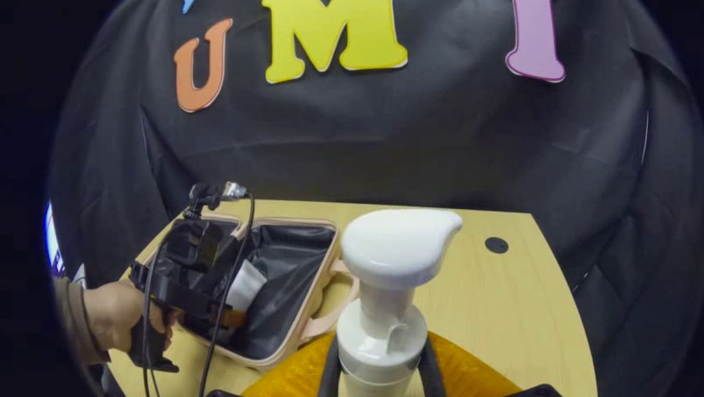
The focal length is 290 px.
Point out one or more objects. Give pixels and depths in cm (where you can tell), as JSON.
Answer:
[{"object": "suitcase", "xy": [308, 324], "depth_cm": 39.4}, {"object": "tube", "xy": [246, 285]}, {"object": "cable", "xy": [213, 338]}, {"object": "white pump bottle", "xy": [382, 292], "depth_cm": 9.0}, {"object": "wooden table", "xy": [508, 319], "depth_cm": 38.3}]

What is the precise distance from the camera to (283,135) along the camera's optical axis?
2.431 ft

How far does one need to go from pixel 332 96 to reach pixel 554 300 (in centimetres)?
68.7

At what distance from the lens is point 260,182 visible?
83.8 centimetres

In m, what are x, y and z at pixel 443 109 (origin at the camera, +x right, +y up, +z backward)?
(0.201, 0.237, -0.609)

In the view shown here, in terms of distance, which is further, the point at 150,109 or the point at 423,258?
the point at 150,109

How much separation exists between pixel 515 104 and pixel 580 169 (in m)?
0.268

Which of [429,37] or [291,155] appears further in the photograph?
[291,155]

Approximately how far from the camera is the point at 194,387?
30.3 centimetres

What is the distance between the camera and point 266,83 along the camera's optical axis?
0.680 meters

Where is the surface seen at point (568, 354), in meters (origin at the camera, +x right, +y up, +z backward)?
(0.330, -0.256, -0.282)

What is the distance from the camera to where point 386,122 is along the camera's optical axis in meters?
0.660

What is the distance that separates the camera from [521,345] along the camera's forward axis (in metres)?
0.327

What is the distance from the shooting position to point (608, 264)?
2.129 ft

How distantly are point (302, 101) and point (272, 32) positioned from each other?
0.787ft

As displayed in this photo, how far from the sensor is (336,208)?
78.7cm

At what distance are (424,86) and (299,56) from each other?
311 millimetres

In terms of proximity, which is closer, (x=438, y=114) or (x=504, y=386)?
(x=504, y=386)
